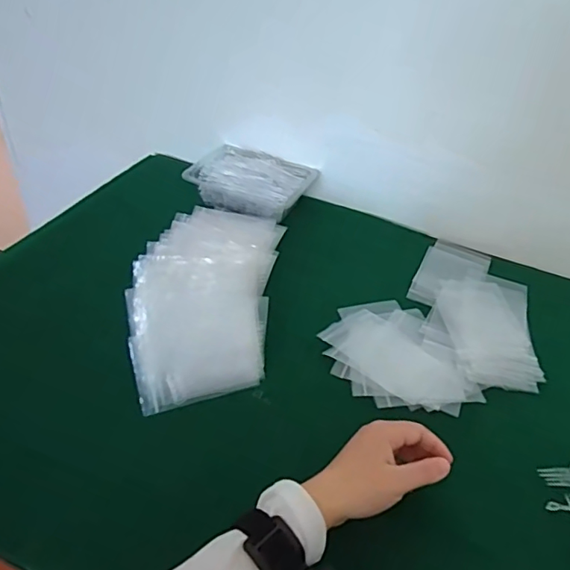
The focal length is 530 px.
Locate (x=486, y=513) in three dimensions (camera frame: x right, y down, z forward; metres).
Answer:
(0.180, 0.204, 0.477)

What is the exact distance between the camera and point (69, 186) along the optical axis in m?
1.13

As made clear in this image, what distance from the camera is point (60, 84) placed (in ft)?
3.33

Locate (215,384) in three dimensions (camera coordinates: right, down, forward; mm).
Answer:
(-71, 103, 559)

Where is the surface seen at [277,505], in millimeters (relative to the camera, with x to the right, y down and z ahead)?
(-6, 167, 411)

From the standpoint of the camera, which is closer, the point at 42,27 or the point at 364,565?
the point at 364,565

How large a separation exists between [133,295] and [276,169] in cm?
32.9

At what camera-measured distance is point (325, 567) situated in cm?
46.0

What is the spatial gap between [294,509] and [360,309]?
0.973ft

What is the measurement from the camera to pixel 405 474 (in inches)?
17.40

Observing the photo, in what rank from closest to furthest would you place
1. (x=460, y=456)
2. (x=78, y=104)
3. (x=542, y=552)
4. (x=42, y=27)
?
(x=542, y=552) → (x=460, y=456) → (x=42, y=27) → (x=78, y=104)

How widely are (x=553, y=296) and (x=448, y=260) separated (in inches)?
7.67

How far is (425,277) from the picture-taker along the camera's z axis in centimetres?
71.0

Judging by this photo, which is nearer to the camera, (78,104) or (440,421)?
(440,421)

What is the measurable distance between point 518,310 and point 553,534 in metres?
0.28

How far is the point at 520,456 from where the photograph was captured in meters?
0.52

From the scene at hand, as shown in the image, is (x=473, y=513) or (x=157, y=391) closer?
(x=473, y=513)

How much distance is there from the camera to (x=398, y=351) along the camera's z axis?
0.61 metres

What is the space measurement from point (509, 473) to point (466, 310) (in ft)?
0.70

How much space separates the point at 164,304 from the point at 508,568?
402mm

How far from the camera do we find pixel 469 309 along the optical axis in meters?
0.66

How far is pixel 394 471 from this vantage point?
44.1cm

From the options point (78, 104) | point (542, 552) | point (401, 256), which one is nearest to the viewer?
point (542, 552)
